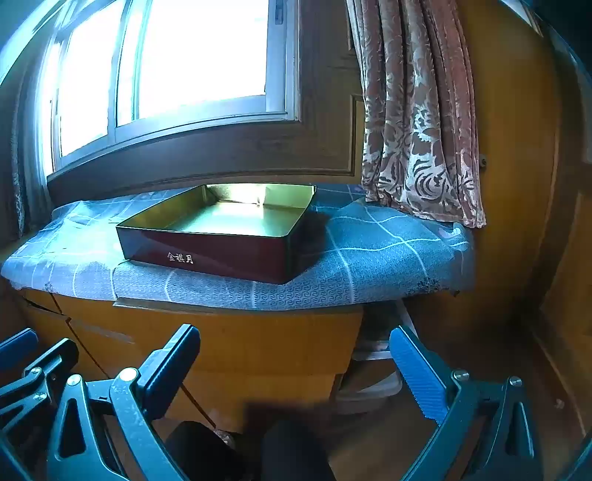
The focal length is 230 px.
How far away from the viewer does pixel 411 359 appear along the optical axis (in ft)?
0.296

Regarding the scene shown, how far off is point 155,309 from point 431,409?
292mm

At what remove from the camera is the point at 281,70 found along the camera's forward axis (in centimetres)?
53.4

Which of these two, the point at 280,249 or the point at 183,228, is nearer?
the point at 280,249

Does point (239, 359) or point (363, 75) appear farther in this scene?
point (363, 75)

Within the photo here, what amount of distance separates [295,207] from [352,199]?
15.6 cm

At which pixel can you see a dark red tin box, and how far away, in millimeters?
(207, 255), 252 millimeters

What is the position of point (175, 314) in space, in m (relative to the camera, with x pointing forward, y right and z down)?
(0.251, -0.141, 0.066)

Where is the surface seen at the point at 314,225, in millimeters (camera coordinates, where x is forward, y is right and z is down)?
(378, 36, -56)

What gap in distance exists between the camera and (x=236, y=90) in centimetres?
59.4

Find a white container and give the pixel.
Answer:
(370,385)

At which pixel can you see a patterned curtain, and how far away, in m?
(418, 148), 0.395 m

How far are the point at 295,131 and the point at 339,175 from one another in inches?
7.11

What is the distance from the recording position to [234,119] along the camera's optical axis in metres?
0.598

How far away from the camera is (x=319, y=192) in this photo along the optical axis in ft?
1.900

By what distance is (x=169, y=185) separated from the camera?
64.8 cm

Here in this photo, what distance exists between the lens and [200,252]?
252 mm

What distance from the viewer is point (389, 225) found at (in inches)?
15.17

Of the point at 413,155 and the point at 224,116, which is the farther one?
the point at 224,116

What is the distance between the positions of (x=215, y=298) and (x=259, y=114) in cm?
60.8
